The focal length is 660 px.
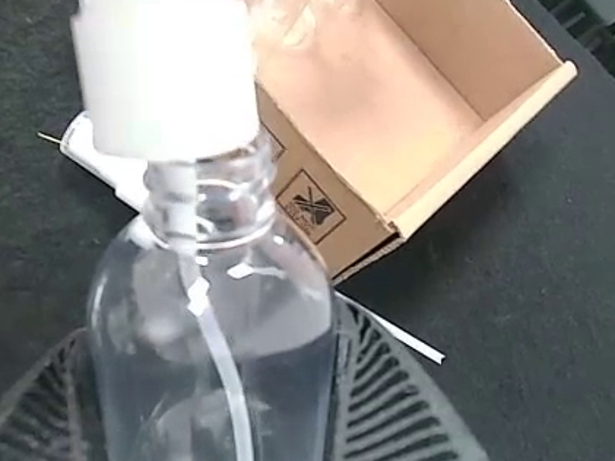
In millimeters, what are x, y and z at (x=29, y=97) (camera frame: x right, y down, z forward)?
(-99, -48, 229)

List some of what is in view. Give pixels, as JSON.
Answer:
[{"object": "clear bottle", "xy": [218, 415]}]

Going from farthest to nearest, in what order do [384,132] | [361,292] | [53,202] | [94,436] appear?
1. [384,132]
2. [361,292]
3. [53,202]
4. [94,436]

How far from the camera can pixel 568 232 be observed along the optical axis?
1.095 ft

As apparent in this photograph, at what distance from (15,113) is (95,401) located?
0.152m

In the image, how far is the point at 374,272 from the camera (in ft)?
0.877

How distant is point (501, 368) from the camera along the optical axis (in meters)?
0.277

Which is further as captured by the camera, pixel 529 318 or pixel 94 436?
pixel 529 318

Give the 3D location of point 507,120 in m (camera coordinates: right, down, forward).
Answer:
(0.076, -0.042, 0.263)

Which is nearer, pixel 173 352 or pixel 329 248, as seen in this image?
pixel 173 352

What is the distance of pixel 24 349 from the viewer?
192 mm

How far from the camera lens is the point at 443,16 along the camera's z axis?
0.325m

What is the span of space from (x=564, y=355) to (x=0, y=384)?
0.745 ft

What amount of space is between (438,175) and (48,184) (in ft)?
0.454

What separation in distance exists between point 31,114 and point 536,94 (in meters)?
0.198

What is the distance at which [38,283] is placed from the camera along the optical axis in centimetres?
20.3

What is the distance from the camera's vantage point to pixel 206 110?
0.285 feet

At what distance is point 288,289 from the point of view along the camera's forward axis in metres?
0.110
